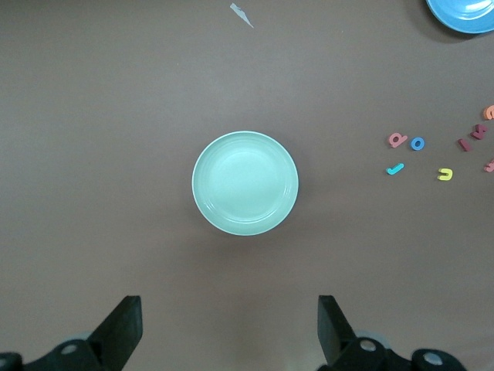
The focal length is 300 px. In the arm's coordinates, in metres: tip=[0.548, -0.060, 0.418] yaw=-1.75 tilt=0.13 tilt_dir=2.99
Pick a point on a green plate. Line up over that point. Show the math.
Green plate: at (244, 175)
Going straight down, the gripper lands at: (243, 174)
Error right in the picture ≈ 0.002 m
Error up in the picture ≈ -0.002 m
Picture right, in the arm's axes = (cos(yaw), sin(yaw)) = (cos(-1.75), sin(-1.75)) = (-0.178, -0.984)
Picture up, in the arm's axes = (-sin(yaw), cos(yaw)) = (0.984, -0.178)
Move = error right × picture right + error up × picture up = 0.002 × (-0.178, -0.984) + (-0.002) × (0.984, -0.178) = (-0.002, -0.002) m
New position = tip + move = (0.548, -0.060) + (-0.002, -0.002) = (0.546, -0.062) m
Length of the move = √((-0.002)² + (-0.002)²) = 0.003 m
Lined up to begin with (within 0.02 m)? 0.003 < 0.02, so yes
